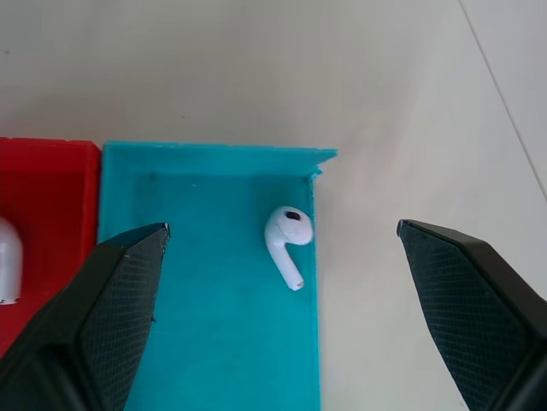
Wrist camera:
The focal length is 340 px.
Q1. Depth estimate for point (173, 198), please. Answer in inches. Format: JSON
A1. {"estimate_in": 5.9}

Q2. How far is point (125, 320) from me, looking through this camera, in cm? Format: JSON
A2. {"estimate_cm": 6.9}

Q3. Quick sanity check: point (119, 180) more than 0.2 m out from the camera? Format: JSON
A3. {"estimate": false}

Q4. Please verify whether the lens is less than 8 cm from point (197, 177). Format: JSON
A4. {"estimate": false}

